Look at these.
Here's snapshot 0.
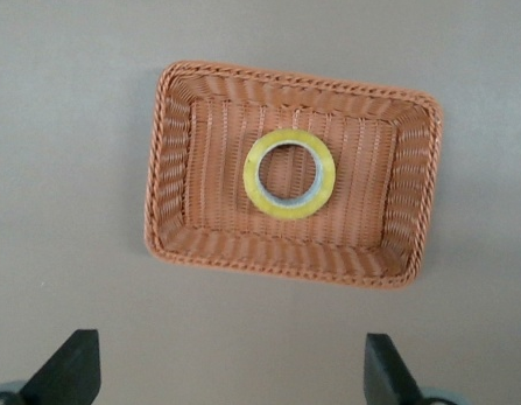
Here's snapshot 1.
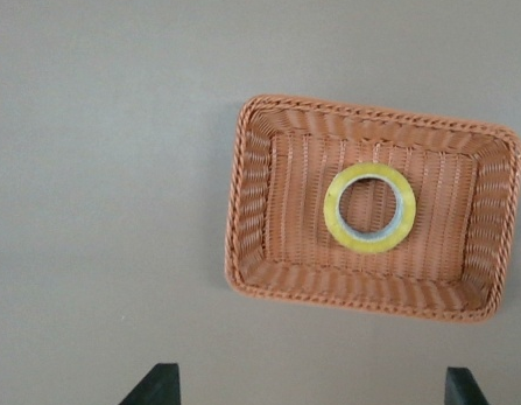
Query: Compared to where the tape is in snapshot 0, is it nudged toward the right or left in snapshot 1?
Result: Right
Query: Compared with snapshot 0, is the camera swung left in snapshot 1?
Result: Yes
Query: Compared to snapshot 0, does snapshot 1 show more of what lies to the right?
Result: No
